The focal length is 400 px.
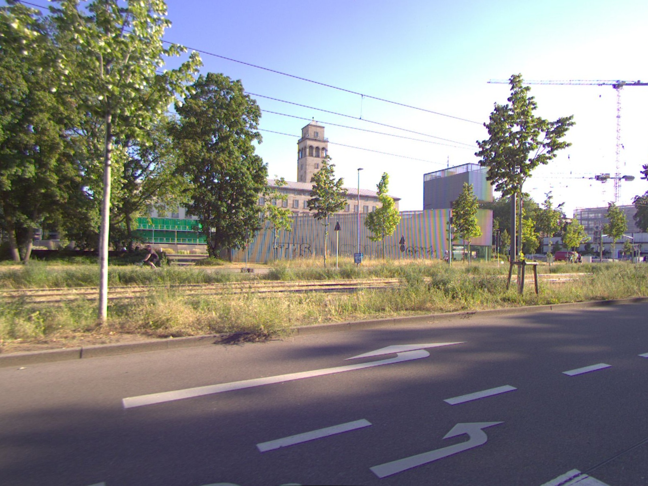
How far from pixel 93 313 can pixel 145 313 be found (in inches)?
45.0

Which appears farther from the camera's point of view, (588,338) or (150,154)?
(150,154)

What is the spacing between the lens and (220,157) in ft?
103

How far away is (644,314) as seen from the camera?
9.01 m

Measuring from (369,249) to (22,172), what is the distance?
111 feet

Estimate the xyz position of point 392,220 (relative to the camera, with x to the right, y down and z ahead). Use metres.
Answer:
(6.91, -2.19, 40.20)

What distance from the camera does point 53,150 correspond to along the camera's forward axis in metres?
26.7

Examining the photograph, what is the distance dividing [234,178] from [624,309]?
2922 cm

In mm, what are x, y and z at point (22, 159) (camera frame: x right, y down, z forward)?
(-19074, -5077, 25268)

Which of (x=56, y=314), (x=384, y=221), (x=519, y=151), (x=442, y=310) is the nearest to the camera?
(x=56, y=314)

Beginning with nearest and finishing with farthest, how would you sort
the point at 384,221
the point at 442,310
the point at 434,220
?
1. the point at 442,310
2. the point at 384,221
3. the point at 434,220

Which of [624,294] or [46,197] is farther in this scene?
[46,197]

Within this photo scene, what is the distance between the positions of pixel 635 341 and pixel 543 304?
3.54 m

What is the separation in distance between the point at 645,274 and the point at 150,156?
41.1m

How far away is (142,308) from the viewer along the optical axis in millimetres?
6468

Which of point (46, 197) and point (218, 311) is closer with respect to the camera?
point (218, 311)

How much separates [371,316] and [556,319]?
13.0 ft

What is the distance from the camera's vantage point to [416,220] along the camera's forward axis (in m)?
51.1

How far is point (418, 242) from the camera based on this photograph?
51.3 m

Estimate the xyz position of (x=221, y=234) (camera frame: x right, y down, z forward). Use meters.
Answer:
(-8.65, -0.67, 33.75)

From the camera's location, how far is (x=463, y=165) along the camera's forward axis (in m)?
55.4

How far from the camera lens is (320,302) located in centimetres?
947

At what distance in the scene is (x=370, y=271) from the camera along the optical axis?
1963 centimetres
